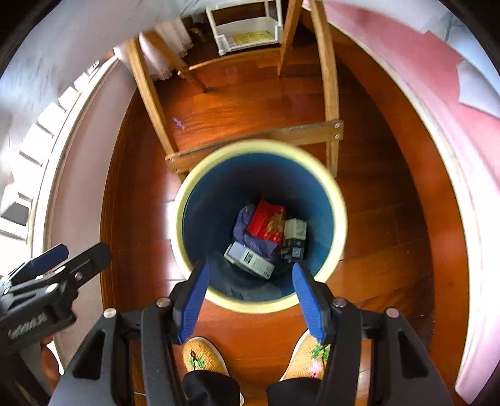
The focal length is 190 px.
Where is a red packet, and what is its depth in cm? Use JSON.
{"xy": [267, 221], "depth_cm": 44.3}
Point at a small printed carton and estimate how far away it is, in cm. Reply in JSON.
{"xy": [293, 239], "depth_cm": 39.4}
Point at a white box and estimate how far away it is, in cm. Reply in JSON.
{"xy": [250, 261], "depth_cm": 41.3}
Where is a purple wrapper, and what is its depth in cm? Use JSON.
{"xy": [242, 223], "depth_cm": 45.6}
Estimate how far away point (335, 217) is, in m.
0.239
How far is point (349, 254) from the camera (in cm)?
44.3
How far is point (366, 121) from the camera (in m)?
0.533
